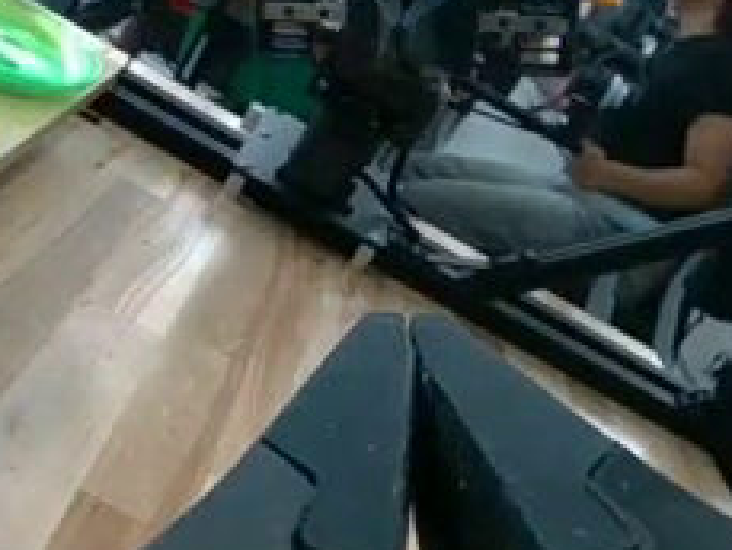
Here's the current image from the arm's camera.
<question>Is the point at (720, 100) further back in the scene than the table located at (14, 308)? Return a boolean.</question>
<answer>true</answer>
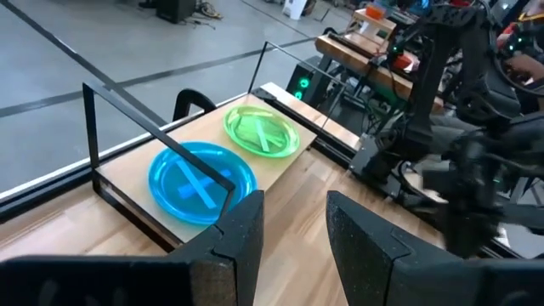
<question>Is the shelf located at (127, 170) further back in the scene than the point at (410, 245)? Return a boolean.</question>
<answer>true</answer>
